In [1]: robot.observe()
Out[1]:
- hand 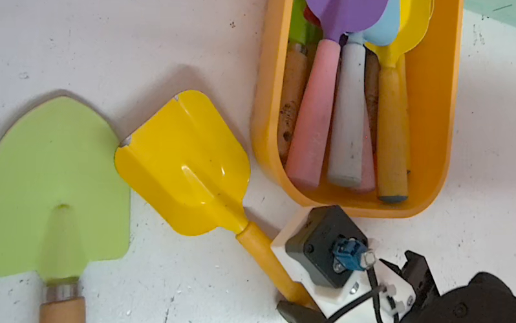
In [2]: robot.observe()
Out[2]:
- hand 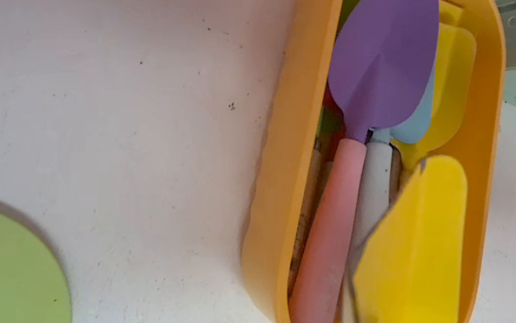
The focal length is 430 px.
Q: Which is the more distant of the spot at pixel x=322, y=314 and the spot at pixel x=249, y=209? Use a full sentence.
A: In terms of distance to the camera, between the spot at pixel x=322, y=314 and the spot at pixel x=249, y=209 the larger belongs to the spot at pixel x=249, y=209.
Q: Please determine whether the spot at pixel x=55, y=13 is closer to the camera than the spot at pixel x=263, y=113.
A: Yes
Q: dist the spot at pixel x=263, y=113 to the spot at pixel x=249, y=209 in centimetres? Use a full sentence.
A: The 3D distance between the spot at pixel x=263, y=113 and the spot at pixel x=249, y=209 comes to 5.6 centimetres.
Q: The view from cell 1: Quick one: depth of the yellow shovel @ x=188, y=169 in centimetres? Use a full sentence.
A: The distance from the camera to the yellow shovel @ x=188, y=169 is 31.2 centimetres.
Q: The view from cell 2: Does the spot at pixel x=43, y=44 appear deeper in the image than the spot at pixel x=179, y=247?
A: No
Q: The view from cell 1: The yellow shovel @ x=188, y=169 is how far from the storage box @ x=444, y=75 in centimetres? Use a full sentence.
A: Taking depth into account, the storage box @ x=444, y=75 and the yellow shovel @ x=188, y=169 are 21.7 centimetres apart.
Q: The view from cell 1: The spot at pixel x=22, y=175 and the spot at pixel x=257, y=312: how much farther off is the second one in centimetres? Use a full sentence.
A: The distance from the camera to the spot at pixel x=257, y=312 exceeds that to the spot at pixel x=22, y=175 by 6.4 centimetres.
